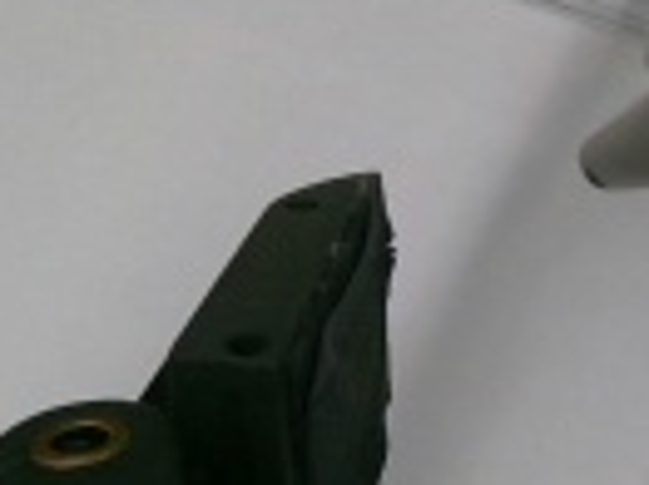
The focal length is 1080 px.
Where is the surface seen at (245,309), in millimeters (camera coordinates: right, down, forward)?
(-6, 5, 86)

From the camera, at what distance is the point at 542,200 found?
300 mm

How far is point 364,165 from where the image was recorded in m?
0.311

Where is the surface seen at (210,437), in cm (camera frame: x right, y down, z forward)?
(-0.8, 1.4, 8.2)

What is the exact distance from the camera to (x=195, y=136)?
1.047 ft

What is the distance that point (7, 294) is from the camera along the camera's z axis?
293 millimetres

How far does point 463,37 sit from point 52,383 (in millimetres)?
158

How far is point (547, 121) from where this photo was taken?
0.317 m

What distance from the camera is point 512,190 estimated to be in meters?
0.303

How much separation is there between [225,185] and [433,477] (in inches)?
4.06

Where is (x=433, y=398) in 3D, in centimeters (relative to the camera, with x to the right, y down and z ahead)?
(2.8, 3.9, 26.8)

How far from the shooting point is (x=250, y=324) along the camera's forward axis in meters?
0.084

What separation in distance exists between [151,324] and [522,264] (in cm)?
9.7

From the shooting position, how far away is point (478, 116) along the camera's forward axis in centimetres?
31.9

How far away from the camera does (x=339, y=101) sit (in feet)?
1.064
